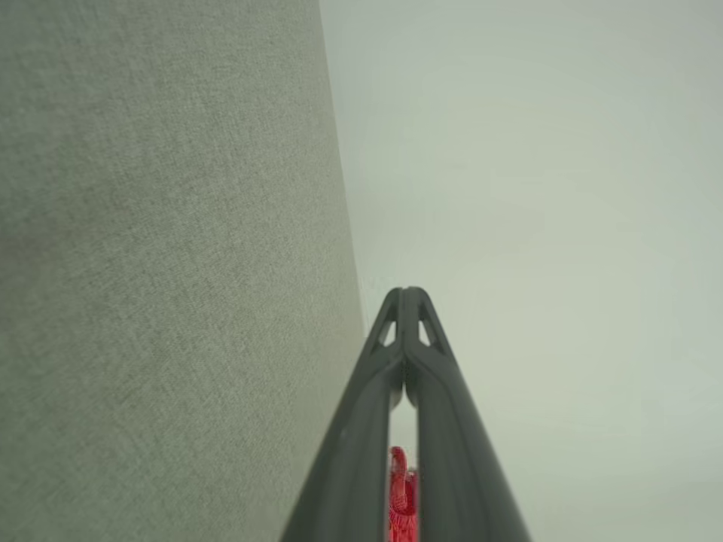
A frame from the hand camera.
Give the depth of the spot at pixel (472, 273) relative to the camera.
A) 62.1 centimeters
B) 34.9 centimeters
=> A) 62.1 centimeters
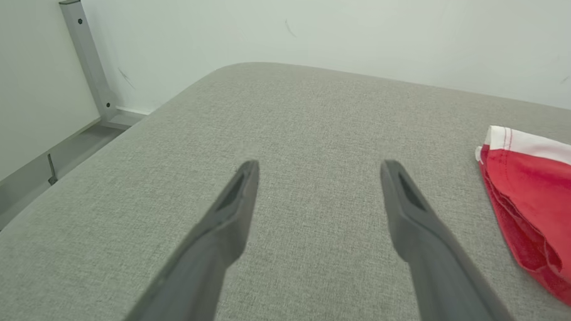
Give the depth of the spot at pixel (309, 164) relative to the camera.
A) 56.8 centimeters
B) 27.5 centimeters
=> B) 27.5 centimeters
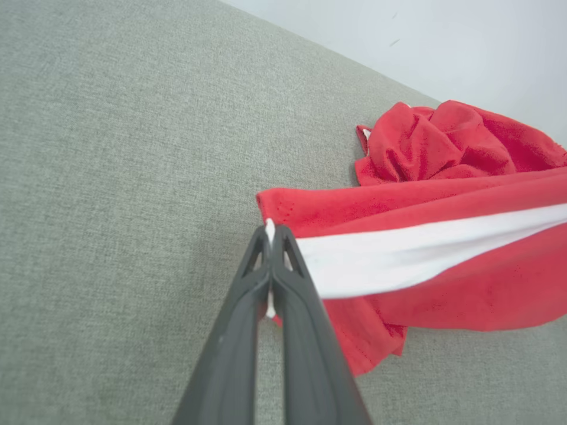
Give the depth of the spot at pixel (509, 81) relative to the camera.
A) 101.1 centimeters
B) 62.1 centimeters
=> B) 62.1 centimeters
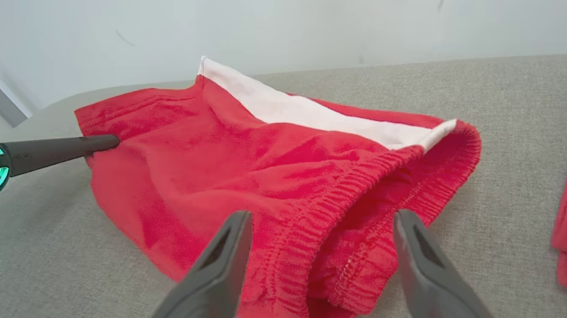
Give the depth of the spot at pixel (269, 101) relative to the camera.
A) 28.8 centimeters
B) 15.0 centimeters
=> A) 28.8 centimeters
